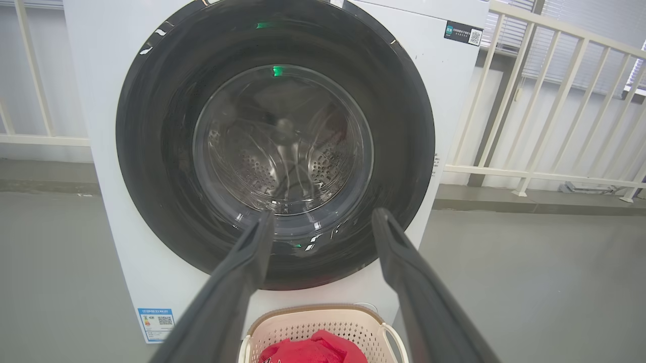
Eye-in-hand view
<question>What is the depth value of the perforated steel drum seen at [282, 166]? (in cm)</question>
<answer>I'd say 46.5 cm.</answer>
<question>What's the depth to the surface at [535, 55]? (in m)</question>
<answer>Roughly 1.348 m from the viewpoint.</answer>
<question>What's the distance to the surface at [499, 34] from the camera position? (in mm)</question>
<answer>Roughly 1271 mm from the viewpoint.</answer>
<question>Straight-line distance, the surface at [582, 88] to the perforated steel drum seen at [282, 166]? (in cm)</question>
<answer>About 204.0 cm, straight-line.</answer>
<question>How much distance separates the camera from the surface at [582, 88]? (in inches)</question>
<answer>I'd say 57.3 in.</answer>
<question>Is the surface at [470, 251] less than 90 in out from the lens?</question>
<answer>yep</answer>
